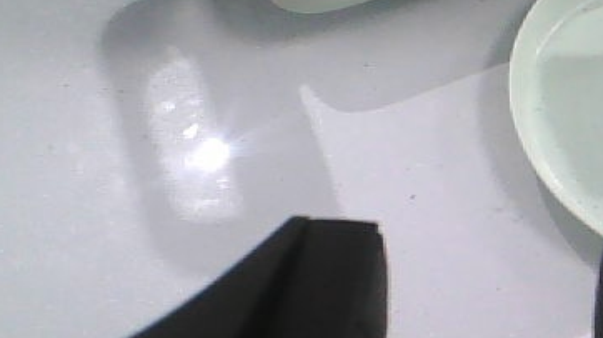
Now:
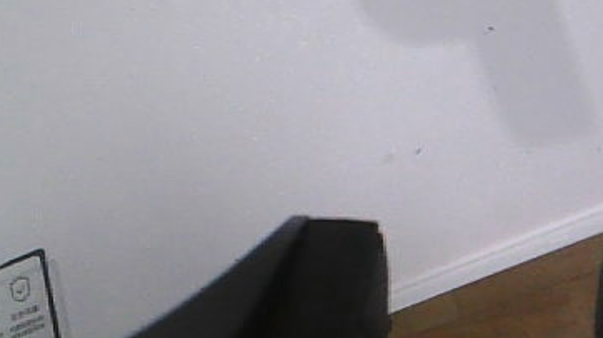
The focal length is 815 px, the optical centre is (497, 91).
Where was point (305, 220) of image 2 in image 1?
on the gripper
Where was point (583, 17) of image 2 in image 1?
hidden
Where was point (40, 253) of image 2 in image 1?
out of view
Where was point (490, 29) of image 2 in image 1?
hidden
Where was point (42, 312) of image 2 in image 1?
out of view
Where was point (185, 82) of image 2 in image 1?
out of view
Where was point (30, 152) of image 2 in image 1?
out of view
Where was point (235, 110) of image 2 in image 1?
out of view
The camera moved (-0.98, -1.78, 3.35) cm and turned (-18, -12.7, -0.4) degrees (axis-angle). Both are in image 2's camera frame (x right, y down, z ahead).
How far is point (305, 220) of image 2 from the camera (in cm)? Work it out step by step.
Same point in image 1: it moves with the camera, so can't triangulate
Depth by eye ≈ 11.3 cm
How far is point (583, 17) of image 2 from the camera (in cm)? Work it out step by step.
Same point in image 1: hidden, so can't triangulate
Depth by eye ≈ 33.9 cm
